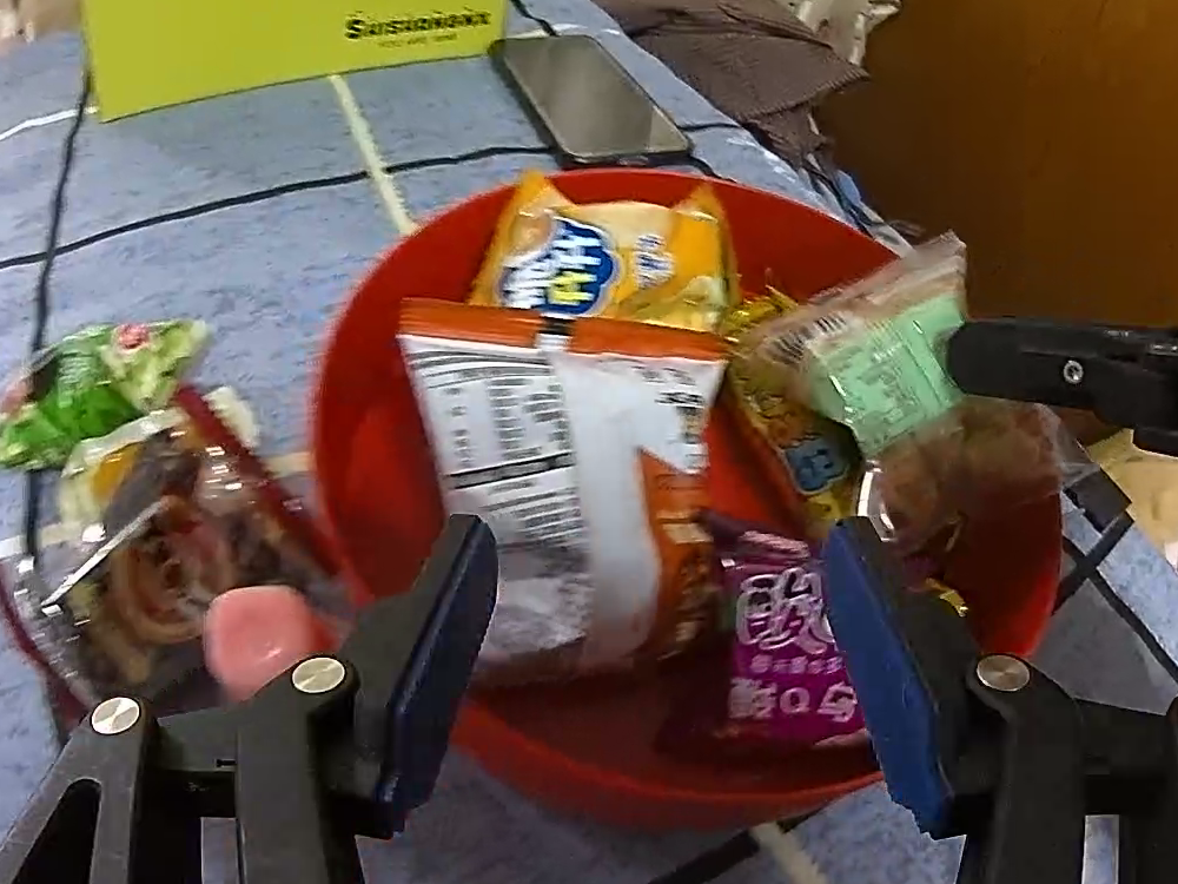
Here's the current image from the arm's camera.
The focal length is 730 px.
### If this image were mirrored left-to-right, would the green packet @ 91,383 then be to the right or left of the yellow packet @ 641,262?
right

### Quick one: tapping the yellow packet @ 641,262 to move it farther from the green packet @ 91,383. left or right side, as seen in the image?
left

